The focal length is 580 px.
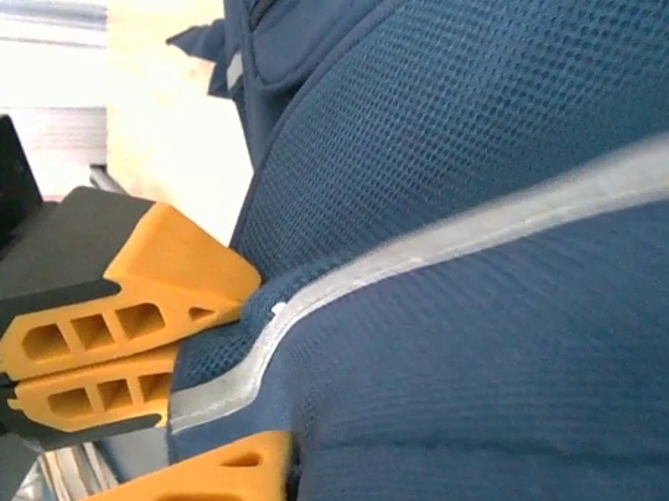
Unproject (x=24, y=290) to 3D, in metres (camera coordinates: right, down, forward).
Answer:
(-0.072, 0.009, 0.132)

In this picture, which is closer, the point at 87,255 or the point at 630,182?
the point at 630,182

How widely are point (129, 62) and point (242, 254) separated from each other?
0.46 metres

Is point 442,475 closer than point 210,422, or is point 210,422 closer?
point 442,475

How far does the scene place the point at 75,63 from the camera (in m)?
0.64

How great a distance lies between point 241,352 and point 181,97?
1.212 feet

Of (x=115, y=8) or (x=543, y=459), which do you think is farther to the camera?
(x=115, y=8)

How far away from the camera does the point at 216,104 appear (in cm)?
40.9

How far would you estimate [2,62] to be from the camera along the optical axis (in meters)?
0.60

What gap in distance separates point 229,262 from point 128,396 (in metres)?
0.05

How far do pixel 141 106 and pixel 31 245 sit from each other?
422 millimetres

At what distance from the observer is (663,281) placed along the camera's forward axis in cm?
6.4

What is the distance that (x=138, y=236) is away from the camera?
146 millimetres

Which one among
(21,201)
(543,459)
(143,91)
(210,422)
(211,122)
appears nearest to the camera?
(543,459)

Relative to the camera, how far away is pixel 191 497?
0.232ft

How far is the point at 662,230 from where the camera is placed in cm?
6.8

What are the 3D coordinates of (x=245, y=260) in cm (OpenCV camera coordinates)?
(-2.5, 0.3, 16.1)

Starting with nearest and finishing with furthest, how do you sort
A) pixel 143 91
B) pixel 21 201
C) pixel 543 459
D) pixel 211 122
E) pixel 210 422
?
pixel 543 459
pixel 210 422
pixel 21 201
pixel 211 122
pixel 143 91

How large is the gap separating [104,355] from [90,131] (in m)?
0.62

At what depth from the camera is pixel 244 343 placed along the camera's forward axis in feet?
0.45

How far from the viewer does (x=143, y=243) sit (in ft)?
0.47

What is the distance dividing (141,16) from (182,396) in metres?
0.46

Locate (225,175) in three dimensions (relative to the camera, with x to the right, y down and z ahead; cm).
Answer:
(-7.9, -5.4, 41.1)
